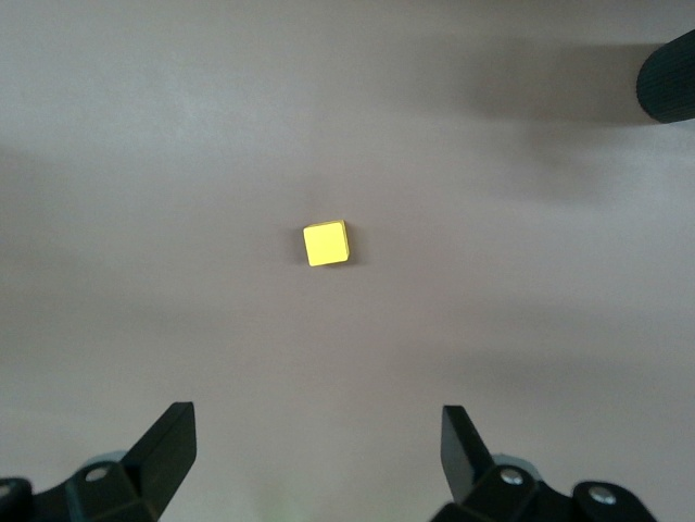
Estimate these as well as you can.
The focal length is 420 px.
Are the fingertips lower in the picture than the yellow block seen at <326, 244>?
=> yep
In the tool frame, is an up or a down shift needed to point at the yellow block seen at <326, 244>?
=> up
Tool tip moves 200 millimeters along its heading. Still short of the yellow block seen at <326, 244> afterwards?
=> yep
